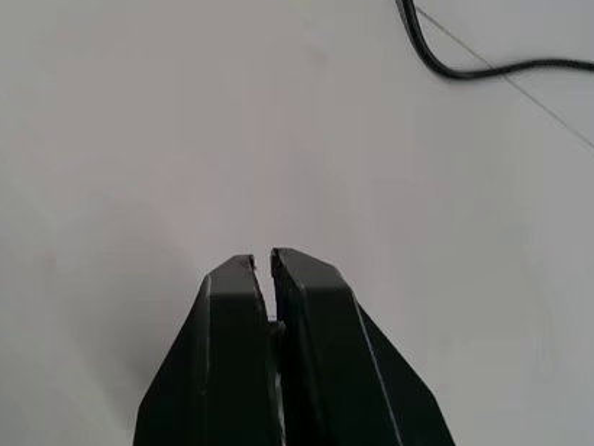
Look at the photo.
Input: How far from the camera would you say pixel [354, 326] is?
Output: 7.2 cm
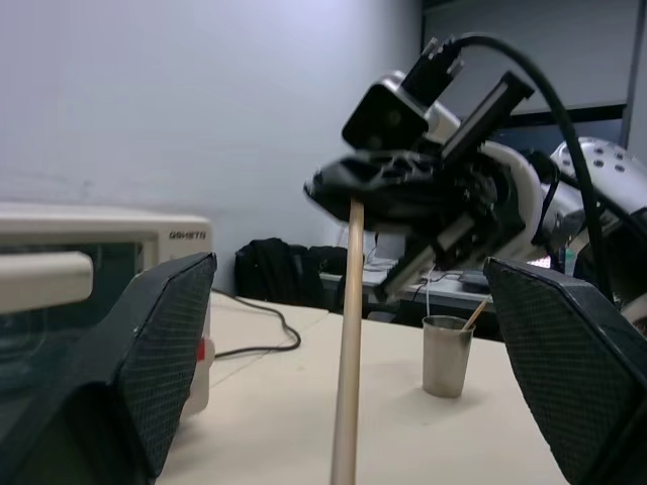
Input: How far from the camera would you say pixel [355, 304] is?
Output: 12.6 cm
